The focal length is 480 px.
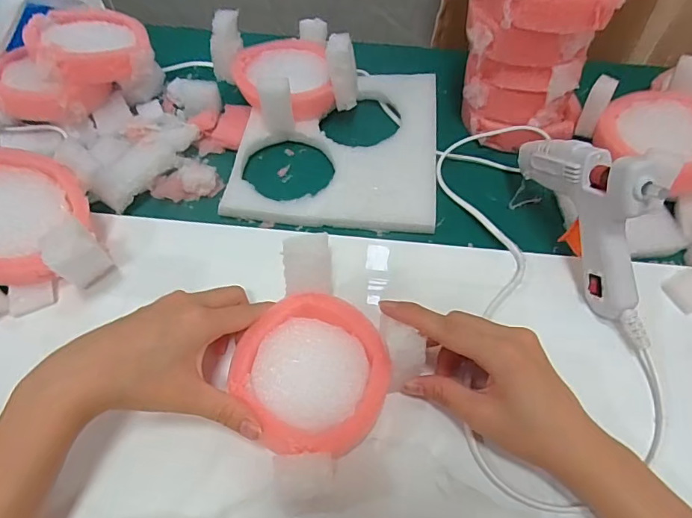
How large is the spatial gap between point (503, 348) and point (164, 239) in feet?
0.85

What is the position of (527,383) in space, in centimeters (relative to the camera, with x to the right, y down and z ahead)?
(9.8, 6.7, 26.2)

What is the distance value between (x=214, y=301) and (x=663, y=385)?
0.30 meters

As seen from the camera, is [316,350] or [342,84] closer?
[316,350]

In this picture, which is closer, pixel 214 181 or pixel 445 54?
pixel 214 181

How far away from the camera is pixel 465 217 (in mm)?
405

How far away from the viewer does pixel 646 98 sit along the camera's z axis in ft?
1.36

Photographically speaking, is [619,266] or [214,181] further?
[214,181]

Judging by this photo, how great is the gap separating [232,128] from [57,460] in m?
0.32

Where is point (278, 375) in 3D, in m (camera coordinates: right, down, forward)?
(-0.041, 0.071, 0.297)

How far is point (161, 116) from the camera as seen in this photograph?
18.54 inches

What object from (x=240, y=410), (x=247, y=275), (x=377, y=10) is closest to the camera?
(x=240, y=410)

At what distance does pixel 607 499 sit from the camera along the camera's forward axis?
0.25 meters

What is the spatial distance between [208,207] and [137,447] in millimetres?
207

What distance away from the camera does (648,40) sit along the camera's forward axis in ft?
1.76

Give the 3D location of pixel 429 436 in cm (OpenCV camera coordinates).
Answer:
(5.2, 11.0, 30.0)

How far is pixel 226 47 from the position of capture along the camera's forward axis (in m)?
0.45

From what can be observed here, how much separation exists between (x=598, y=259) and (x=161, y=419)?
306 mm

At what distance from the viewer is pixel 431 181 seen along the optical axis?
0.41 metres

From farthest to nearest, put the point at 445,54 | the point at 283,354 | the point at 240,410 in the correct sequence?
the point at 445,54 → the point at 283,354 → the point at 240,410

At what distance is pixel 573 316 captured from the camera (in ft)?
1.14

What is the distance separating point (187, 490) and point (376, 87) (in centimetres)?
37.9

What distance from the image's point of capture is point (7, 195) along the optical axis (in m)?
0.35
